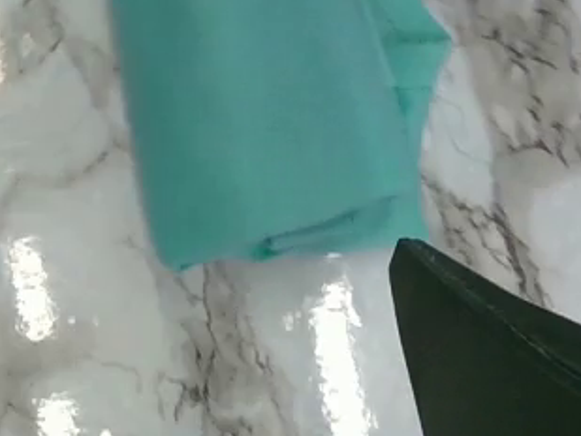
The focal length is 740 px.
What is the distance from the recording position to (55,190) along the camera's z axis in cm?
25.2

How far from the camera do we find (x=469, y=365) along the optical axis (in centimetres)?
11.3

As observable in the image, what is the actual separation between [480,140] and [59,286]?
6.17 inches

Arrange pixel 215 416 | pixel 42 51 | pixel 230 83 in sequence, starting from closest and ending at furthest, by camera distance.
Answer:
pixel 230 83
pixel 42 51
pixel 215 416

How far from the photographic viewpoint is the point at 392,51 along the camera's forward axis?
0.25 m

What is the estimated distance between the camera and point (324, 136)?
0.661 ft

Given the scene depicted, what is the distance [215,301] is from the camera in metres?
0.26

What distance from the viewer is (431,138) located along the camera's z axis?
264mm

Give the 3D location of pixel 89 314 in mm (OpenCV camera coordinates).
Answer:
(-71, 34, 258)

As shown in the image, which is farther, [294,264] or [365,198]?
[294,264]

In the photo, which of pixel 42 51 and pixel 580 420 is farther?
pixel 42 51

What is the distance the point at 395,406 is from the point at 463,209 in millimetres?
74

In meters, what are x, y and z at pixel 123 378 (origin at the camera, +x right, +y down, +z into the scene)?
(-0.060, 0.057, 0.261)

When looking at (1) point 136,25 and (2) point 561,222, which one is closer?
(1) point 136,25

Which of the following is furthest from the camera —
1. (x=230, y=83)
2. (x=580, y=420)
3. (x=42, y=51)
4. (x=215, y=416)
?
(x=215, y=416)

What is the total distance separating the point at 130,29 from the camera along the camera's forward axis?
0.20m

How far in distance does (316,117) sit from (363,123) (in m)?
0.01

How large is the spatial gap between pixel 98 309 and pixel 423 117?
0.13m

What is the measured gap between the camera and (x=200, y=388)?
0.868ft

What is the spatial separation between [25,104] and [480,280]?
0.18m

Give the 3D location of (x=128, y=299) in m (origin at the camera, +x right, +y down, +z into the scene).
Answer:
(-0.057, 0.029, 0.258)

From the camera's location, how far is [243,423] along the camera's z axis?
0.27 meters

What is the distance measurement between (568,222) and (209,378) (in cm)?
13.8
